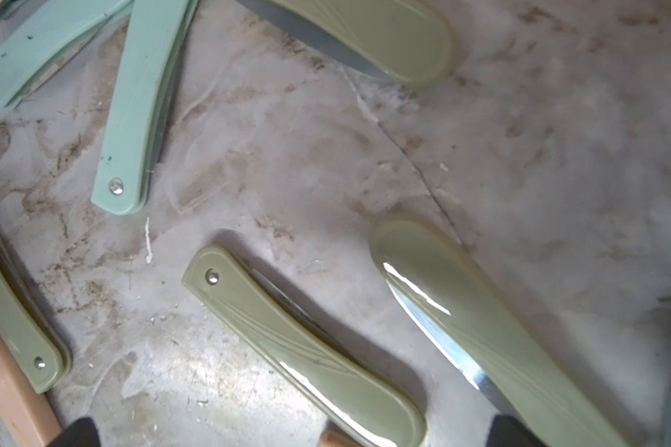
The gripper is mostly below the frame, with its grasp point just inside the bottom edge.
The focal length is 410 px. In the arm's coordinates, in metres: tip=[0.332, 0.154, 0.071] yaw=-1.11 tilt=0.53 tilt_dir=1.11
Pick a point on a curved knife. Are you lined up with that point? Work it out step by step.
Curved knife: pixel (371, 412)
Where the gripper would land: (343, 360)
Offset right in the image ≈ 0.010 m
Offset up in the image ≈ -0.015 m
Image right, in the arm's axes = (cos(yaw), sin(yaw)) = (cos(-1.11), sin(-1.11)) = (0.445, -0.896)
Image up, in the arm's axes = (-sin(yaw), cos(yaw)) = (0.896, 0.445)
Move = offset right * image right + offset up * image up = 0.010 * (0.445, -0.896) + (-0.015) * (0.896, 0.445) = (-0.009, -0.016) m
New position = tip + move = (0.332, 0.154) + (-0.009, -0.016) = (0.323, 0.138) m
Length of the move = sqrt((-0.009)^2 + (-0.016)^2) = 0.018 m
Lined up (within 0.02 m)? 0.018 < 0.02, so yes
